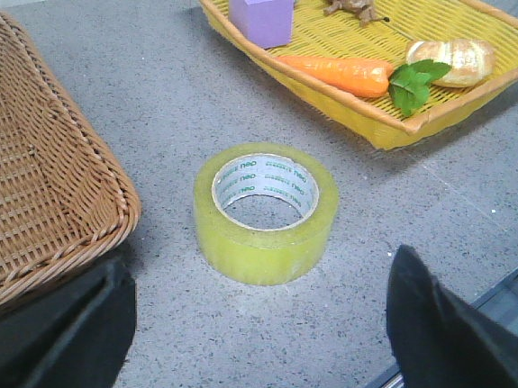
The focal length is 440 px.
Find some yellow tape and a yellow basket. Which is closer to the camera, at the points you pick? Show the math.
Yellow tape: at (252, 256), depth ≈ 30.6 cm
Yellow basket: at (337, 35), depth ≈ 59.9 cm
Comparison: 30.6 < 59.9
Closer to the camera: yellow tape
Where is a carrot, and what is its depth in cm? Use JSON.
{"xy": [363, 76], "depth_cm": 46.4}
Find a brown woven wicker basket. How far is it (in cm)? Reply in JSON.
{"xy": [62, 203], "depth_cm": 35.0}
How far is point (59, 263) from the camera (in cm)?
25.6
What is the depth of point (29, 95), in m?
0.390
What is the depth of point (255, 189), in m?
0.392
